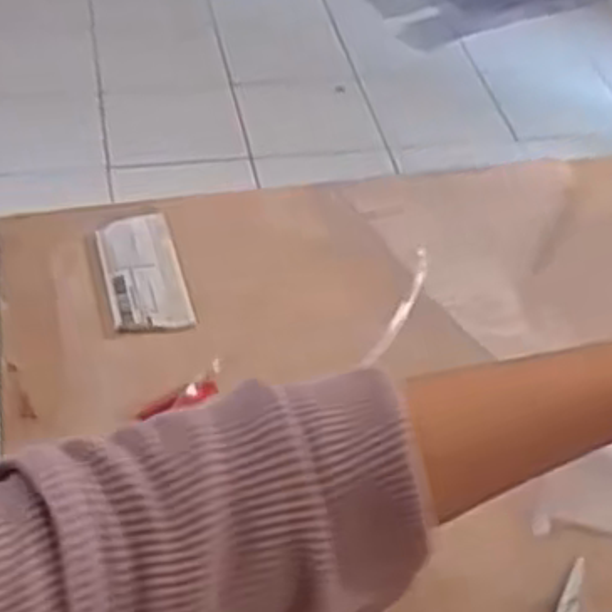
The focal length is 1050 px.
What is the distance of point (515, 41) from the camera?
274.7cm

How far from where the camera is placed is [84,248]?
56.9 centimetres

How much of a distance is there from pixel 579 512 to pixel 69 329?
26.2 cm

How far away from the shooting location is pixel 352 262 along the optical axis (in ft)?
1.834

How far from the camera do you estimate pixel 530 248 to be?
0.566m

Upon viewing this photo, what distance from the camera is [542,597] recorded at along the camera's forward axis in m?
0.403

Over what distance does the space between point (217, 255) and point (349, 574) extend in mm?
289

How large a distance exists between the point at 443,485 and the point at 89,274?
0.275 metres

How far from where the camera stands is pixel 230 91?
95.04 inches

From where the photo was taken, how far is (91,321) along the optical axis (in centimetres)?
53.0

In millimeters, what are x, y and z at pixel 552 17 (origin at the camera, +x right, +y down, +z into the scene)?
(622, -718, 2742)

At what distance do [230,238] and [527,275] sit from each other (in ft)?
0.536

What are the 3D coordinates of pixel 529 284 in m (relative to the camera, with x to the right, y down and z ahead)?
(0.120, -0.011, 0.565)

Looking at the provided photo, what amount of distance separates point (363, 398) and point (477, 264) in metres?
0.264

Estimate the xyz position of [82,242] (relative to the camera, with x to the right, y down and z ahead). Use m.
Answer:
(-0.120, -0.033, 0.574)

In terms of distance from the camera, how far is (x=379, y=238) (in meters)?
0.567

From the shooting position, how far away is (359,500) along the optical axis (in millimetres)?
317

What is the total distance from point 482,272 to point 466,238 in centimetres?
2.3
